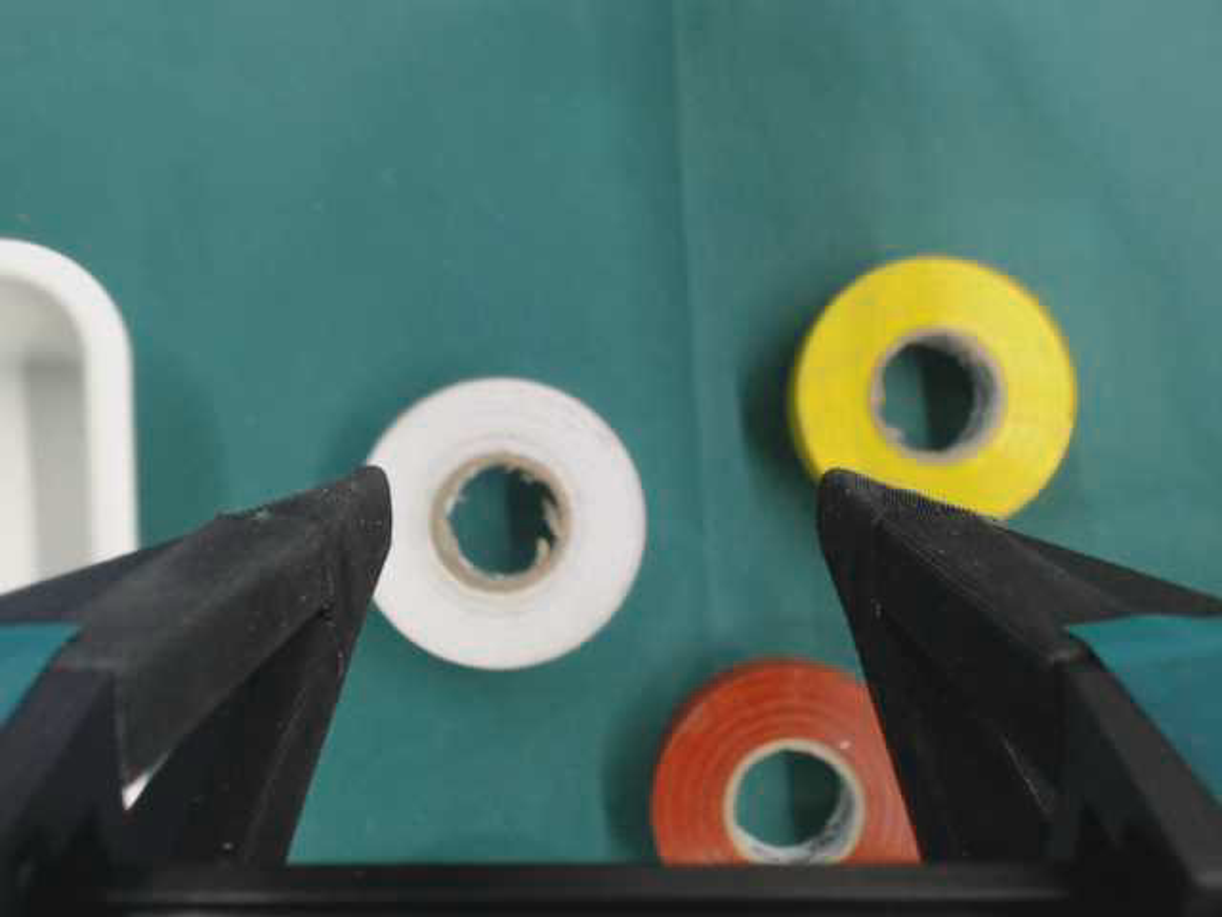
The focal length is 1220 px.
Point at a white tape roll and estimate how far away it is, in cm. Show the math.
Location: (478, 619)
Endpoints: (502, 378), (514, 668)
Span in the image = sqrt((514 - 502)^2 + (668 - 378)^2) = 290 px
Actual span ≈ 7.7 cm
Distance from the camera = focal length * actual span / span in the image = 1220 * 7.7 / 290 = 32.4 cm
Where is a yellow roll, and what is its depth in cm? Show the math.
Location: (957, 306)
Endpoints: (801, 351), (1076, 408)
Span in the image = sqrt((1076 - 801)^2 + (408 - 351)^2) = 281 px
Actual span ≈ 7.6 cm
Distance from the camera = focal length * actual span / span in the image = 1220 * 7.6 / 281 = 33.0 cm
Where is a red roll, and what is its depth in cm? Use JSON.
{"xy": [760, 707], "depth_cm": 32.2}
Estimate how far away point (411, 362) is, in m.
0.341
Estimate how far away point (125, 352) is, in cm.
30.1
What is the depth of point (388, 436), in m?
0.323
